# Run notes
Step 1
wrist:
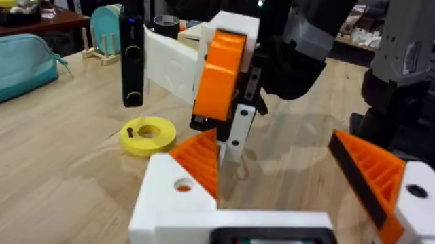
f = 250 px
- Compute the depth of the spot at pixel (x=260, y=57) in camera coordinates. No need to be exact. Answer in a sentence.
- The range from the camera to the spot at pixel (x=260, y=57) is 23cm.
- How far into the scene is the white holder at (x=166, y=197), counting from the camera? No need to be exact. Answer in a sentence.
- Looking through the camera, the white holder at (x=166, y=197) is about 12cm away.
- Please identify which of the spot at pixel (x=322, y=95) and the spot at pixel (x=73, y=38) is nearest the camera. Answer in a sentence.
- Comparing the spot at pixel (x=322, y=95) and the spot at pixel (x=73, y=38), the smaller distance from the camera belongs to the spot at pixel (x=322, y=95).
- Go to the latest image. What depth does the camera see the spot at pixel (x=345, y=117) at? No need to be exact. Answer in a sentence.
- The image puts the spot at pixel (x=345, y=117) at a depth of 56cm.
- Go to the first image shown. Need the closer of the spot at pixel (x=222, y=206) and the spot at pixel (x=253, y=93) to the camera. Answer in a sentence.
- Depth-wise, of the spot at pixel (x=222, y=206) and the spot at pixel (x=253, y=93), the nearer is the spot at pixel (x=253, y=93).
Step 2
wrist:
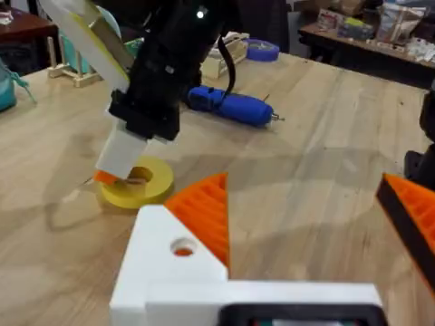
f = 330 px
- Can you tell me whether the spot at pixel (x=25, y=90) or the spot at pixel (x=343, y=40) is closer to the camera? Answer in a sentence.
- Looking at the spot at pixel (x=25, y=90) and the spot at pixel (x=343, y=40), what sits nearer the lens is the spot at pixel (x=25, y=90).
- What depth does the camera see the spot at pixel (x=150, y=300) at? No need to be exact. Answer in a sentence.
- In this image, the depth of the spot at pixel (x=150, y=300) is roughly 11cm.
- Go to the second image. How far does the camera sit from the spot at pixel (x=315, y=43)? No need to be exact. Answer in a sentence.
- The camera sees the spot at pixel (x=315, y=43) at a depth of 171cm.
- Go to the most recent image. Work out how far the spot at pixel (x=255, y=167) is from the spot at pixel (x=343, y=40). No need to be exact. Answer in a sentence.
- The distance from the spot at pixel (x=255, y=167) to the spot at pixel (x=343, y=40) is 143cm.
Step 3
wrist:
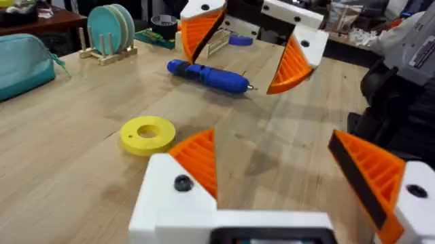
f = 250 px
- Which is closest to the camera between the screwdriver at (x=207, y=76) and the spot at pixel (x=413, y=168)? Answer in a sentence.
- For the screwdriver at (x=207, y=76) versus the spot at pixel (x=413, y=168), closer to the camera is the spot at pixel (x=413, y=168).
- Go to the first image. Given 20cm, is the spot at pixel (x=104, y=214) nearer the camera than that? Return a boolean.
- False
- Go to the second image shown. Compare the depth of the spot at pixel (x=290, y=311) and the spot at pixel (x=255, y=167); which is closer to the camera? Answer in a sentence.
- The nearer to the camera, of the spot at pixel (x=290, y=311) and the spot at pixel (x=255, y=167), is the spot at pixel (x=290, y=311).
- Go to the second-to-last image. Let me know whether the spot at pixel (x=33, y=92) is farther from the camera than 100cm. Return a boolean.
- False
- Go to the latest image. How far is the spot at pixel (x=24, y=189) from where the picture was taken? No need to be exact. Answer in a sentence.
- The image puts the spot at pixel (x=24, y=189) at a depth of 31cm.
